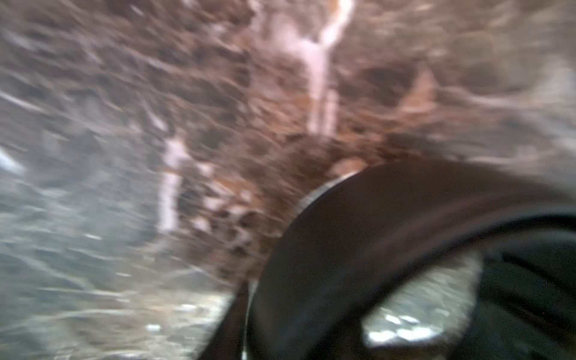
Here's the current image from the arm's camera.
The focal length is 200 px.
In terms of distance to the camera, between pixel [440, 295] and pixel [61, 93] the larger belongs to pixel [440, 295].
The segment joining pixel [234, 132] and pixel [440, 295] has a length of 111 millimeters.
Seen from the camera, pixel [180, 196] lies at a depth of 72 millimeters.
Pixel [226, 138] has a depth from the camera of 67 millimeters.
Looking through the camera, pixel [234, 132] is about 66 millimeters away.
